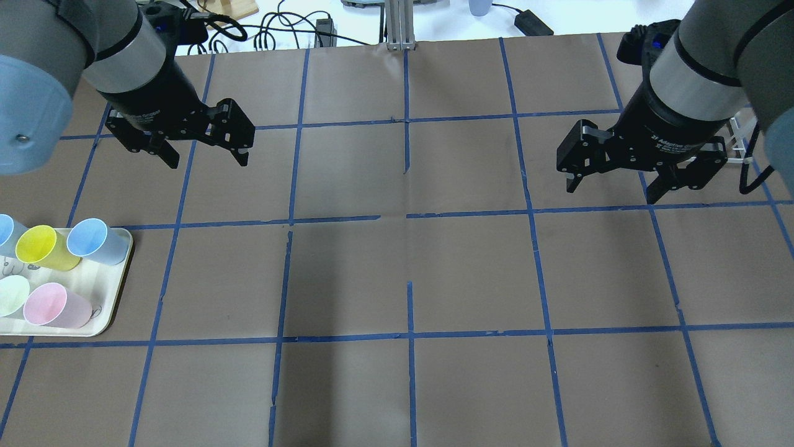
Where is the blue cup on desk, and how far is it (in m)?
(477, 7), 1.188 m
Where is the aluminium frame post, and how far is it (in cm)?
(399, 13), 97.0 cm
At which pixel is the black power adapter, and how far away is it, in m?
(325, 35), 1.186 m
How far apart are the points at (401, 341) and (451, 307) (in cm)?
11.2
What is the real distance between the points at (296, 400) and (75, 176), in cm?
72.6
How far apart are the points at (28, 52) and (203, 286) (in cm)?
64.5
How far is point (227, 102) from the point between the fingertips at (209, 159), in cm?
11.9
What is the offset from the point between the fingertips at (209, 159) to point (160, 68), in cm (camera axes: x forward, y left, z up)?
-15.9, -2.4, 6.1
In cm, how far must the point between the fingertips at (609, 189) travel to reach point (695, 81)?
21.0
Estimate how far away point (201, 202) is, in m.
0.927
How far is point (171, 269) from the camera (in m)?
0.865
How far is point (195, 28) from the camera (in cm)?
44.8
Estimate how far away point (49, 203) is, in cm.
94.6
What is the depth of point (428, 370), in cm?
76.1
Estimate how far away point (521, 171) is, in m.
0.909
